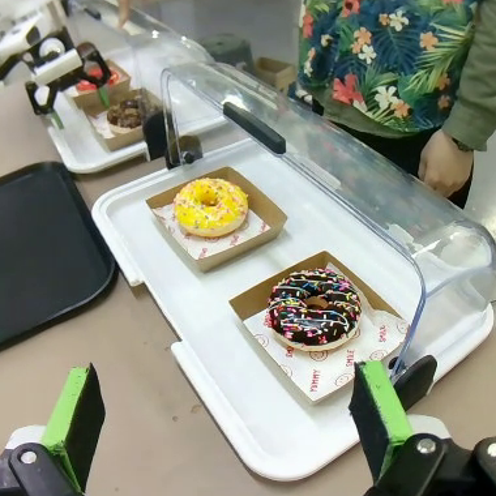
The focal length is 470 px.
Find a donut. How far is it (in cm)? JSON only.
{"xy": [315, 306], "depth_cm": 45.8}
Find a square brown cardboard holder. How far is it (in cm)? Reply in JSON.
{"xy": [260, 202], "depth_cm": 61.0}
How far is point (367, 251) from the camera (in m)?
0.564
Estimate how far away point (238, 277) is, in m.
0.542
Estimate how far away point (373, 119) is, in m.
0.712
